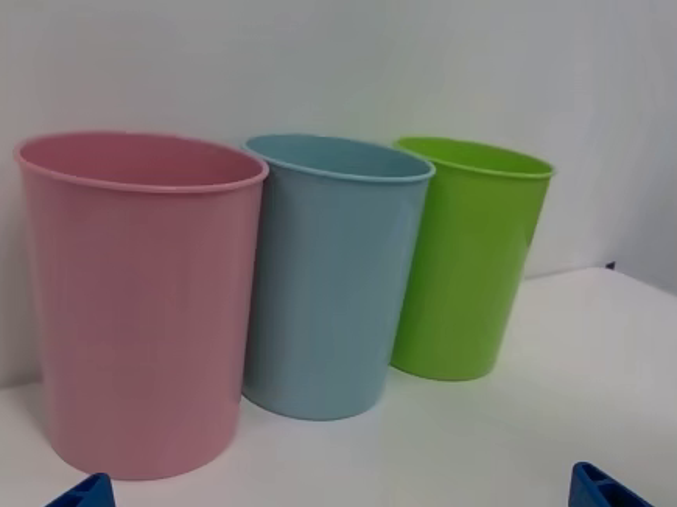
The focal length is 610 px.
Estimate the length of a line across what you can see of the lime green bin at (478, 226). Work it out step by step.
True size ≈ 26.4 cm
Edge pixels: (470, 379), (475, 143)
Apparent size = √((475 - 470)² + (379 - 143)²) = 236 px
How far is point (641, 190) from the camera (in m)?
1.037
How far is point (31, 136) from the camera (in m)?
0.458
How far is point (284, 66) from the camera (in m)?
0.550
